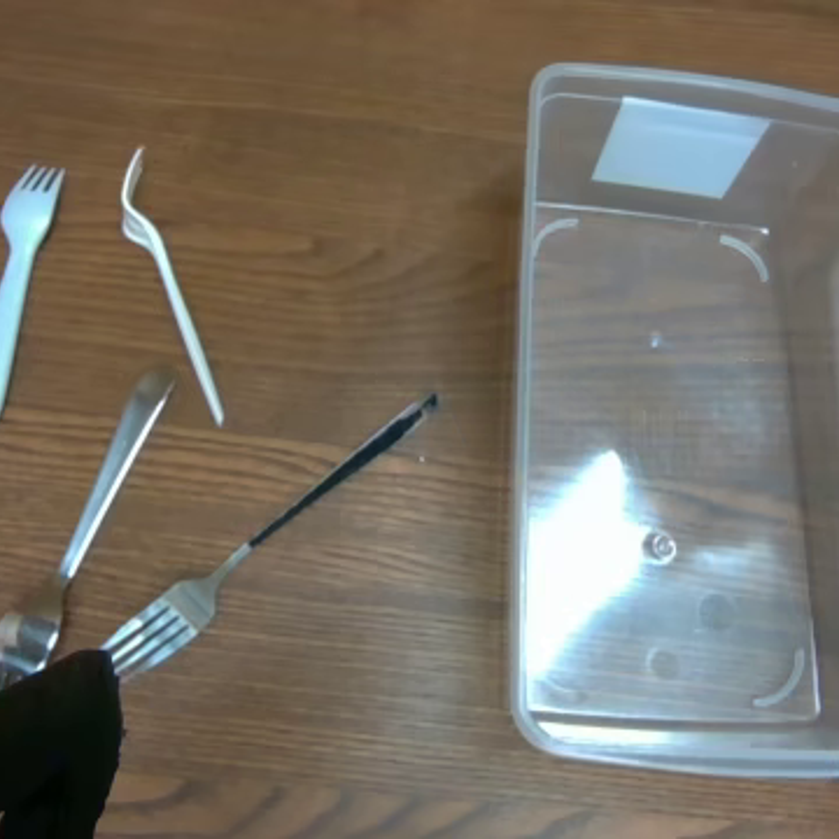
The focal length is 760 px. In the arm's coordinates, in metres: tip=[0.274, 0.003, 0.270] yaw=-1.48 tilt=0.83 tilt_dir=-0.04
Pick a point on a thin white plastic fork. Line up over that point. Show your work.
Thin white plastic fork: at (140, 229)
Spot straight below the gripper: (405, 702)
Error right in the picture ≈ -0.157 m
Error up in the picture ≈ 0.243 m
Picture right, in the arm's axes = (cos(yaw), sin(yaw)) = (cos(-1.48), sin(-1.48)) = (0.091, -0.996)
Picture up, in the arm's axes = (-sin(yaw), cos(yaw)) = (0.996, 0.091)
Move = error right · picture right + error up · picture up = -0.157 · (0.091, -0.996) + 0.243 · (0.996, 0.091) = (0.228, 0.178) m
New position = tip + move = (0.274, 0.003) + (0.228, 0.178) = (0.502, 0.181) m
Distance to move = √(0.228² + 0.178²) = 0.289 m
Already lined up (within 0.02 m)? 0.289 ≥ 0.02, so no
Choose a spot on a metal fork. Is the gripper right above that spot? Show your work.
Metal fork: at (26, 632)
Spot straight below the gripper: (405, 702)
Error right in the picture ≈ -0.171 m
Error up in the picture ≈ 0.028 m
Picture right, in the arm's axes = (cos(yaw), sin(yaw)) = (cos(-1.48), sin(-1.48)) = (0.091, -0.996)
Picture up, in the arm's axes = (-sin(yaw), cos(yaw)) = (0.996, 0.091)
Move = error right · picture right + error up · picture up = -0.171 · (0.091, -0.996) + 0.028 · (0.996, 0.091) = (0.012, 0.173) m
New position = tip + move = (0.274, 0.003) + (0.012, 0.173) = (0.286, 0.176) m
Distance to move = √(0.012² + 0.173²) = 0.173 m
Lined up (within 0.02 m)? 0.173 ≥ 0.02, so no
